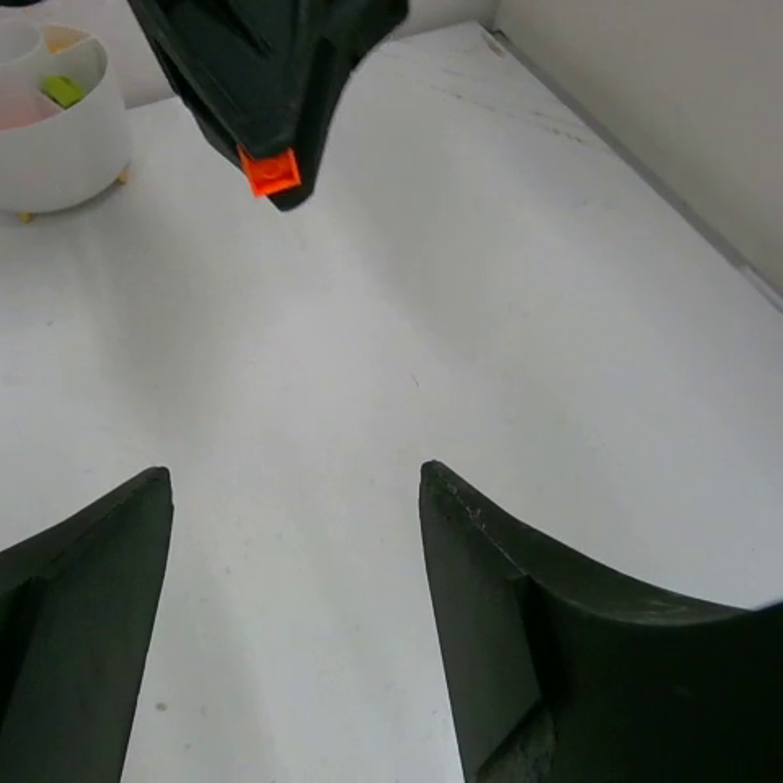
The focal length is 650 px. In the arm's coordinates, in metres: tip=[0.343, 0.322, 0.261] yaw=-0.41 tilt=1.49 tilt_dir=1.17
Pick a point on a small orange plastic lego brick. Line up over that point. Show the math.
Small orange plastic lego brick: pixel (273, 175)
Where the gripper would land: (316, 687)
Gap right in the image ≈ -0.008 m
Gap up in the image ≈ 0.102 m
Image right, in the arm's axes = (cos(yaw), sin(yaw)) = (cos(-0.41), sin(-0.41)) = (0.917, -0.399)
Image up, in the arm's axes = (-sin(yaw), cos(yaw)) = (0.399, 0.917)
Move = gap right × image right + gap up × image up = -0.008 × (0.917, -0.399) + 0.102 × (0.399, 0.917) = (0.033, 0.097) m
Goal = tip + move = (0.343, 0.322) + (0.033, 0.097) = (0.376, 0.419) m
Distance to move = √(0.033² + 0.097²) = 0.102 m
Lined up already (within 0.02 m)? 0.102 ≥ 0.02, so no
